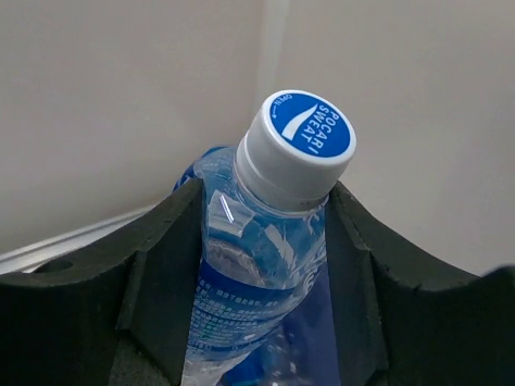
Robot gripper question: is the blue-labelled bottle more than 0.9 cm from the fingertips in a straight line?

Yep.

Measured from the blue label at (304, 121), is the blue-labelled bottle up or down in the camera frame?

Down.

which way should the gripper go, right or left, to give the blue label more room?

Left.

